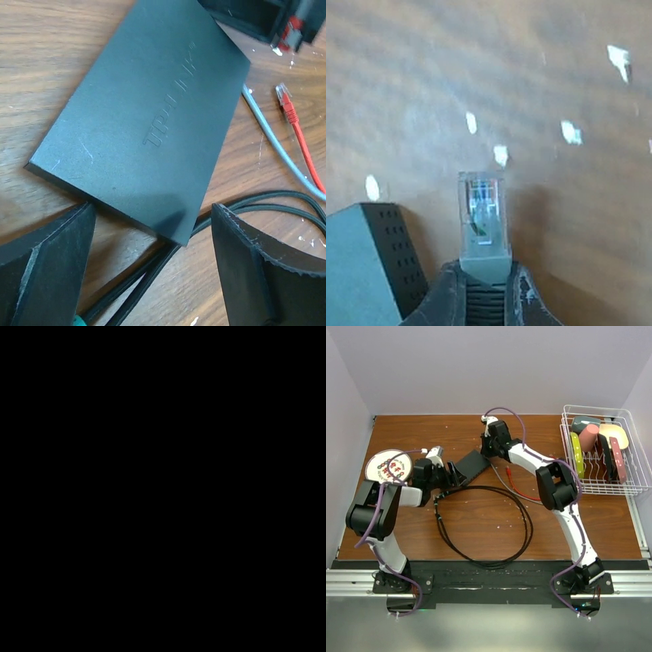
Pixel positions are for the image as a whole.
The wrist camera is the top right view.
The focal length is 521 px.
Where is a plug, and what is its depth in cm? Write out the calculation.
Position in the image: (482, 215)
Edge pixels: (484, 172), (486, 284)
Size in pixels = sqrt((486 - 484)^2 + (284 - 172)^2) = 112 px
True size ≈ 2.7 cm
Distance = focal length * true size / size in pixels = 521 * 2.7 / 112 = 12.6 cm
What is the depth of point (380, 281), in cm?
13.5
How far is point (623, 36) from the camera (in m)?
0.145
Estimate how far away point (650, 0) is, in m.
0.143
